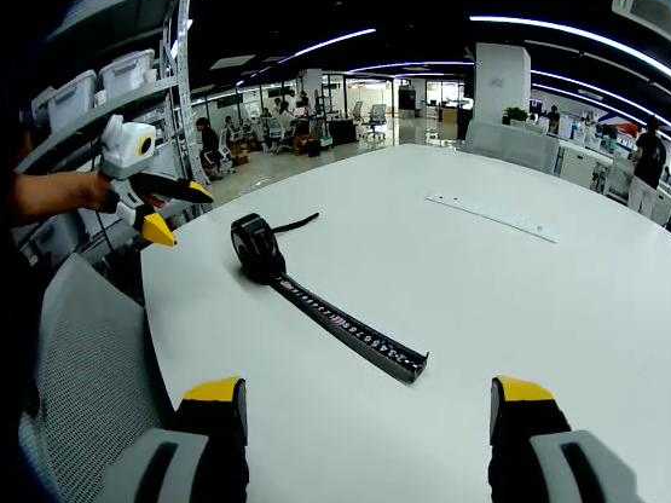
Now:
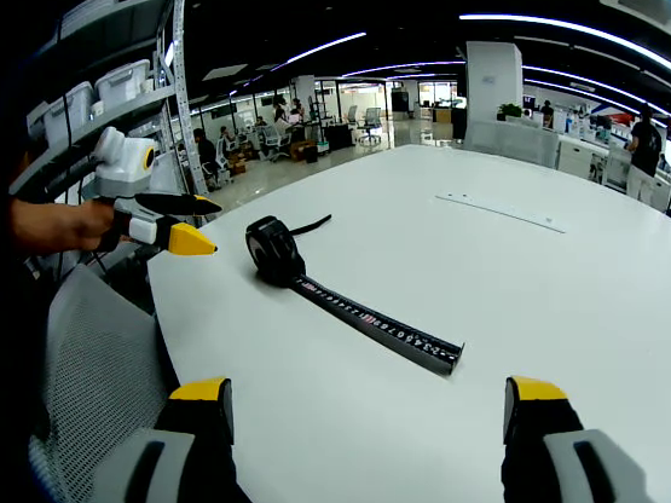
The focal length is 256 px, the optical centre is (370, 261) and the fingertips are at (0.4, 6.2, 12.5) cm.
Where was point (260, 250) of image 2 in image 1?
[243, 247]
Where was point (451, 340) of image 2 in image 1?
[419, 348]
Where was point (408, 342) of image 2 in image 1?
[373, 347]
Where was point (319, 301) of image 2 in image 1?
[295, 300]
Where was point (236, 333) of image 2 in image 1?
[216, 327]
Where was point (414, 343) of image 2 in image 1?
[379, 349]
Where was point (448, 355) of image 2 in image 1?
[411, 363]
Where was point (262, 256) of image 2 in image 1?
[245, 253]
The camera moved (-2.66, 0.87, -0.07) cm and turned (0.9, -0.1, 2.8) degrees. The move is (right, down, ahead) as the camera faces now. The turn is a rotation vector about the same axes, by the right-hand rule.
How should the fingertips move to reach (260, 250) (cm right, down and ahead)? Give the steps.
In image 1: (243, 247)
Lens distortion: too large to triangulate
Depth by eye ≈ 31.8 cm
Right of the camera ≈ -14.6 cm
Down from the camera ≈ -1.4 cm
Offset = (right, down, depth) − fingertips = (-14.6, -1.4, 31.8) − (0.4, 6.2, 12.5) = (-15.0, -7.6, 19.3) cm
Would closing now pinch that exact spot? no
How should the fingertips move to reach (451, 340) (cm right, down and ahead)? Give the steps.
In image 1: (419, 348)
Lens distortion: too large to triangulate
Depth by eye ≈ 24.0 cm
Right of the camera ≈ 8.2 cm
Down from the camera ≈ 7.9 cm
Offset = (right, down, depth) − fingertips = (8.2, 7.9, 24.0) − (0.4, 6.2, 12.5) = (7.8, 1.7, 11.5) cm
Would closing now pinch that exact spot? no
